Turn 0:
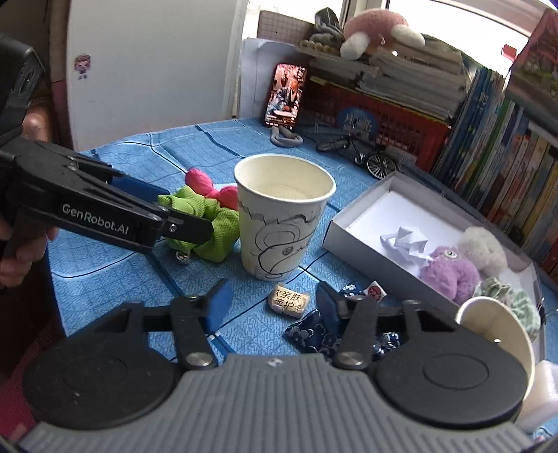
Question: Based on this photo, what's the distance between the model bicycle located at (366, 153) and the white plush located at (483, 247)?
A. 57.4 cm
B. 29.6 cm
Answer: B

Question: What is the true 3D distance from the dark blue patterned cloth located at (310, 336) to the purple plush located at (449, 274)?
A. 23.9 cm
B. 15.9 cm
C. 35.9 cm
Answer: B

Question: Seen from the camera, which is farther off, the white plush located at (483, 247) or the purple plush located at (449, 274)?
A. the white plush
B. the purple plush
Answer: A

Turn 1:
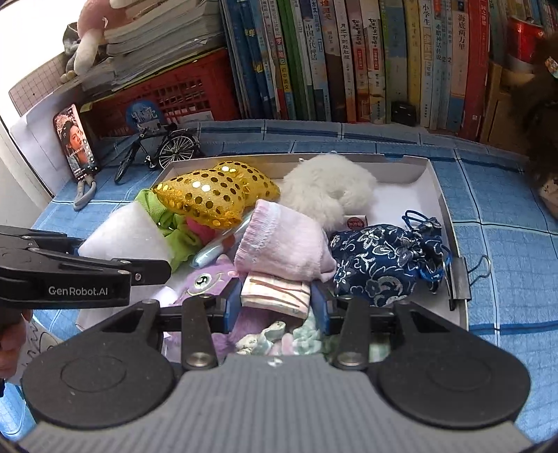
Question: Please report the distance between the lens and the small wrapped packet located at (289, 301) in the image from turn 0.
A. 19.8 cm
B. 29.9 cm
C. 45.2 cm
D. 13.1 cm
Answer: A

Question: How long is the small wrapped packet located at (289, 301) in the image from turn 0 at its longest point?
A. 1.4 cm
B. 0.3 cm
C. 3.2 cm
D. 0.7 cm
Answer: C

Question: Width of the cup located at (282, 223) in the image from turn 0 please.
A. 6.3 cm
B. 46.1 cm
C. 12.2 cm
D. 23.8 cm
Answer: A

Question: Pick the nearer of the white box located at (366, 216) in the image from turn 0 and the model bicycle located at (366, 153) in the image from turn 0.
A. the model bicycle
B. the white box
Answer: B

